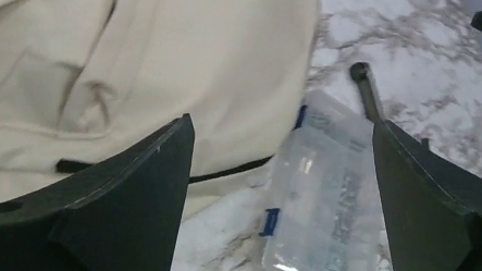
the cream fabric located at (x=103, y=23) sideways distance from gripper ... left by 0.138 m
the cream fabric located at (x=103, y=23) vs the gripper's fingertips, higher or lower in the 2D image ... higher
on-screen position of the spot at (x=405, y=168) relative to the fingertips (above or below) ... below
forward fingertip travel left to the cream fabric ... 0.147 m
